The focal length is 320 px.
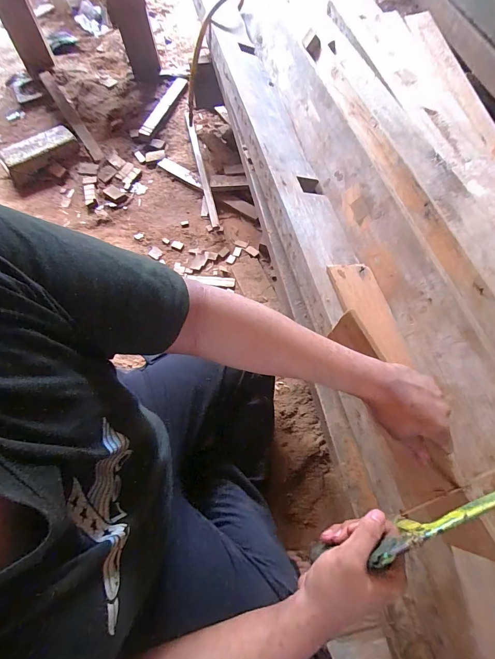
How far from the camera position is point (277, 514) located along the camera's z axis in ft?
2.578

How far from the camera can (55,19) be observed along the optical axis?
1.773 meters

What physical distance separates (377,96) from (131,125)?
1034mm

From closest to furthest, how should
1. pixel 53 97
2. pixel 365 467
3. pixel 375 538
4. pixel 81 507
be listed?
pixel 81 507
pixel 375 538
pixel 365 467
pixel 53 97

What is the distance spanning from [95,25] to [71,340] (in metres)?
2.233

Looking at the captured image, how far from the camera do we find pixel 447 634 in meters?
0.426

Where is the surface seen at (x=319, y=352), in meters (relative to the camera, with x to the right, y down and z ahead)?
(0.083, 0.026, 0.373)

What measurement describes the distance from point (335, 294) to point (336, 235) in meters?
0.172

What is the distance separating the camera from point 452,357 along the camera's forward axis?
0.556 m

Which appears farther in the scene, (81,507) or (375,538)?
(375,538)

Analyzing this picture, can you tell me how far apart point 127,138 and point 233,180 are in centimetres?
54.6

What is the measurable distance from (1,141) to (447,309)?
1.795m

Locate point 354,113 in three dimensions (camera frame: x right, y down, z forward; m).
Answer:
(0.273, -0.550, 0.815)

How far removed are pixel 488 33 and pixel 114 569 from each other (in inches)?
63.51

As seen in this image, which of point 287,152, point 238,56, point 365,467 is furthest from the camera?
point 238,56

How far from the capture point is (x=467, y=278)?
59.3cm

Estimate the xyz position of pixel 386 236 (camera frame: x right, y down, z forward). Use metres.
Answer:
(0.292, -0.196, 0.673)

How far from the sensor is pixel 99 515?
0.268 metres

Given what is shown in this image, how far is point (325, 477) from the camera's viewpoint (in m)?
0.795

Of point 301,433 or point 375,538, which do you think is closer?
point 375,538

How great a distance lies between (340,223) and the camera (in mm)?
750

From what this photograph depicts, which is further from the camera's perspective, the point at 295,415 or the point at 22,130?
the point at 22,130

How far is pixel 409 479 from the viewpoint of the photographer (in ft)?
1.560
